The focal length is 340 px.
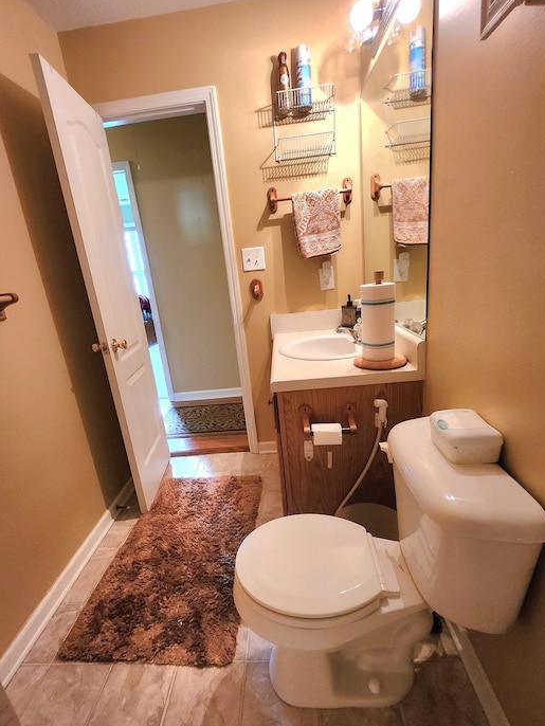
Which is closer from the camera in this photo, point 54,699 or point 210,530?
point 54,699

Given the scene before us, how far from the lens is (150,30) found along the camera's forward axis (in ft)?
5.80

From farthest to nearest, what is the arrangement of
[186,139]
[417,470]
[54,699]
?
[186,139]
[54,699]
[417,470]

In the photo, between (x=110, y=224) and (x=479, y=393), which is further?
(x=110, y=224)

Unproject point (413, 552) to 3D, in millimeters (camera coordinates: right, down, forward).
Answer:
(344, 468, 811)

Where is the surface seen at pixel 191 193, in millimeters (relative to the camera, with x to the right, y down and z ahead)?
(-680, -1400, 2926)

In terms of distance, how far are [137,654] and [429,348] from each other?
4.62ft

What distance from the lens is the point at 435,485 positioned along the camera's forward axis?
691 mm

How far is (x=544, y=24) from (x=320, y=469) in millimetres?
1238

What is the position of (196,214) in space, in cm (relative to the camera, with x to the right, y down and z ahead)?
(-65, -124, 296)

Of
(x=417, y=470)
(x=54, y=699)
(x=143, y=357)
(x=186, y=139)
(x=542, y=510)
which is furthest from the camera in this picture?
(x=186, y=139)

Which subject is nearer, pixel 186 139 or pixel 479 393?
pixel 479 393

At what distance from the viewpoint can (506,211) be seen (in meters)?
0.72

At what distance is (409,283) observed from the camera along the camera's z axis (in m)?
1.33

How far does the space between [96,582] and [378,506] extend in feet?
4.04

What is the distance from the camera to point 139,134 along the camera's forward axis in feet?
9.26

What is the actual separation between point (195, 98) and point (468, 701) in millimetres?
2607

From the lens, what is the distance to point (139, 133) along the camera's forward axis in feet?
9.25

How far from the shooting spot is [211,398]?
3341 mm

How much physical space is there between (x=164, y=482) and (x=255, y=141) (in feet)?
6.50

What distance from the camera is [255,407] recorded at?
221 centimetres

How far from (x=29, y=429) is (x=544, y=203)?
165cm

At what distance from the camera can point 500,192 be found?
74cm
